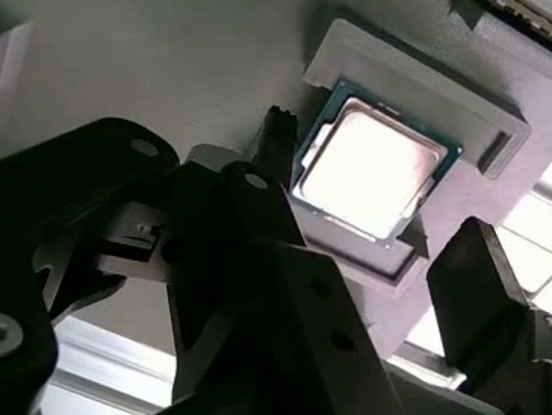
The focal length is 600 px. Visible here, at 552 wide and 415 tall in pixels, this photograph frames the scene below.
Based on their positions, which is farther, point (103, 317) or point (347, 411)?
point (103, 317)

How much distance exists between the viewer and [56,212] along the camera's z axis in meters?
0.091

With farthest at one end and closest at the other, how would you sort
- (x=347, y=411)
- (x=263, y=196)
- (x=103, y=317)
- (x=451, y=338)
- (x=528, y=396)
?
(x=103, y=317) → (x=451, y=338) → (x=263, y=196) → (x=528, y=396) → (x=347, y=411)

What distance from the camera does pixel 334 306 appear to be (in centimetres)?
8.8

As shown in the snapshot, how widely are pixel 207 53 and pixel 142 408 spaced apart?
155 mm

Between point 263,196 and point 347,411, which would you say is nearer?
point 347,411

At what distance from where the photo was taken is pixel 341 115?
0.151 metres

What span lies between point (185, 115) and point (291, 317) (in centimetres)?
10.0

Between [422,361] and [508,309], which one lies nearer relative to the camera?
[508,309]

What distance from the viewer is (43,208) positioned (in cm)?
9.0

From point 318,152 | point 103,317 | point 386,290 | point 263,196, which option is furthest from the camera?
point 103,317

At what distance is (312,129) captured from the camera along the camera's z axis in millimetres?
157

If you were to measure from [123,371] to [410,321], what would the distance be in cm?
11.4

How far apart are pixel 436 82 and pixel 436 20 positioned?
0.053 ft

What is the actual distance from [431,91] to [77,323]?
15.1 centimetres

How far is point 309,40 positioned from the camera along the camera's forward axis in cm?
15.6

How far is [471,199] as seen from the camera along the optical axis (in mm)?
174

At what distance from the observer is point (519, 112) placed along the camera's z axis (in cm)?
15.3

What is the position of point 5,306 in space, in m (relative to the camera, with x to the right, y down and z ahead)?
(-0.031, 0.012, 0.072)

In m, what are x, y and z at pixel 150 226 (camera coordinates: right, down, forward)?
(-0.022, 0.004, 0.111)

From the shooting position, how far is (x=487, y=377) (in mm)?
117

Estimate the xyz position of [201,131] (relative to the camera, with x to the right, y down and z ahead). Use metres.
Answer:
(-0.020, -0.021, 0.172)

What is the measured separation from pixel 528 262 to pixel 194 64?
12.3 centimetres
